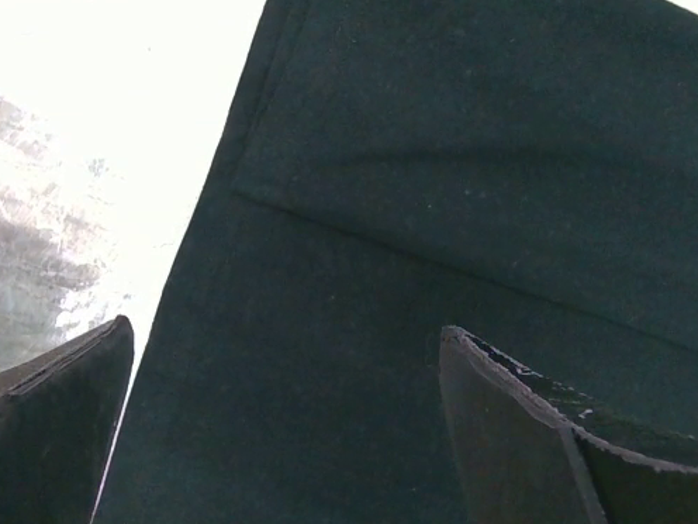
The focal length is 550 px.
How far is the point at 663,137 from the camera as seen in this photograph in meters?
0.27

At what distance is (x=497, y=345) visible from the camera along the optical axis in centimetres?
26.7

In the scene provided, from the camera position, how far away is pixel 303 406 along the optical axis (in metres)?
0.26

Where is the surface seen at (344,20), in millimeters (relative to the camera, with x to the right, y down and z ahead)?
(-2, -103, 236)

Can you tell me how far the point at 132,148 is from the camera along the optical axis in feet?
0.76

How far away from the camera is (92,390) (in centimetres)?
11.6

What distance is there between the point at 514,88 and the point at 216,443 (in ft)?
0.69

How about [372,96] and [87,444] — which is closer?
[87,444]

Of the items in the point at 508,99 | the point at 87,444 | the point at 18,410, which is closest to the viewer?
the point at 18,410

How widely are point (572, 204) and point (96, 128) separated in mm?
216

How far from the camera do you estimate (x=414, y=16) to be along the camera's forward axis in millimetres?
240

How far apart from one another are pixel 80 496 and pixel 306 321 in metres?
0.15

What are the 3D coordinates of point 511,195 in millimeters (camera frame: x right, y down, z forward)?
(73, -30, 257)

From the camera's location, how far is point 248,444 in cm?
25.5

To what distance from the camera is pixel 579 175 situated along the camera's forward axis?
26.1 cm

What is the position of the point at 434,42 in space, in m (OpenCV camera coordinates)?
(0.037, -0.095, 0.243)

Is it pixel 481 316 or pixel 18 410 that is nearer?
pixel 18 410

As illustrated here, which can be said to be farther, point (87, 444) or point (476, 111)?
point (476, 111)

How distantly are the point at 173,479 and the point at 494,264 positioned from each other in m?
0.18

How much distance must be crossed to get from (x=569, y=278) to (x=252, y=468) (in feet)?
0.57

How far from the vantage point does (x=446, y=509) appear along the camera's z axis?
0.28 metres

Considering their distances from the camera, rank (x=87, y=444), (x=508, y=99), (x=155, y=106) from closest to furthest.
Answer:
(x=87, y=444)
(x=155, y=106)
(x=508, y=99)

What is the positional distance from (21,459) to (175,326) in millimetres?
158
